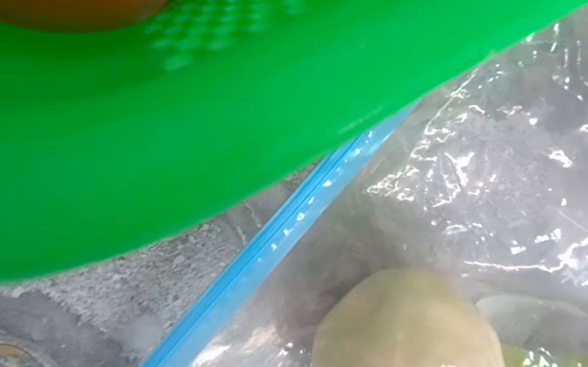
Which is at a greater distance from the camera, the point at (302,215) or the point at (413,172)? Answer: the point at (413,172)
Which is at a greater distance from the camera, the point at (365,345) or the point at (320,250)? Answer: the point at (320,250)
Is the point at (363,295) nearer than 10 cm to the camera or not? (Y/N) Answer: N
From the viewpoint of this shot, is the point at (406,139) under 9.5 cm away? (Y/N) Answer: N
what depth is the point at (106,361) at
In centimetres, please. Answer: approx. 16.3 cm
